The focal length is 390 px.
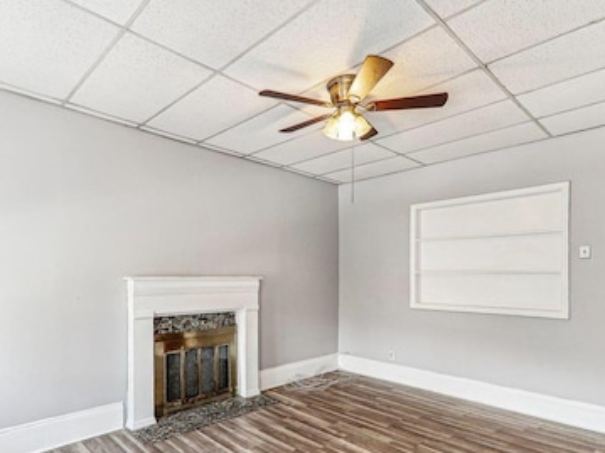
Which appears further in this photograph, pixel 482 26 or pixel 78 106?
pixel 78 106

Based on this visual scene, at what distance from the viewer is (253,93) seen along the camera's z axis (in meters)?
2.95

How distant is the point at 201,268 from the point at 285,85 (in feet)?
6.55

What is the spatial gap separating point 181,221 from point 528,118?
3.15m

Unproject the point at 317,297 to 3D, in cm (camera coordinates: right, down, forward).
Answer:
(17, 98, 519)

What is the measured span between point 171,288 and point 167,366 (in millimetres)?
750

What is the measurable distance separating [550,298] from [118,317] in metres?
3.99

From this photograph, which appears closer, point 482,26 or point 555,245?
point 482,26

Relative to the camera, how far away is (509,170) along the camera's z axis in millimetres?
4226

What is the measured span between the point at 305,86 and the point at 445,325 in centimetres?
307

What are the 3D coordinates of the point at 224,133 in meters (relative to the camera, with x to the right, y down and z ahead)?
(-0.74, -0.82, 3.71)

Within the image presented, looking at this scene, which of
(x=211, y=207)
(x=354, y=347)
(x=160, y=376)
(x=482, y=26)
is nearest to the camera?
(x=482, y=26)

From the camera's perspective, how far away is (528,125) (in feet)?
12.0

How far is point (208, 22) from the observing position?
2.16m

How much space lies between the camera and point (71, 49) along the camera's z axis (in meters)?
2.36

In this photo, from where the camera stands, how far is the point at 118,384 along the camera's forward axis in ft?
10.3

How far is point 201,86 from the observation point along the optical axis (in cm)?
283

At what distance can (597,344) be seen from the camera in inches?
139

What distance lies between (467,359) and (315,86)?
127 inches

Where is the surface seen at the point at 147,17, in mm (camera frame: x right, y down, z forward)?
(-812, -1052, 2108)

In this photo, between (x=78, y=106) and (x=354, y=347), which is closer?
(x=78, y=106)

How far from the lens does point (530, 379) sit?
381cm

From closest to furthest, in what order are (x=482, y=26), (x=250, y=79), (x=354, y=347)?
(x=482, y=26), (x=250, y=79), (x=354, y=347)
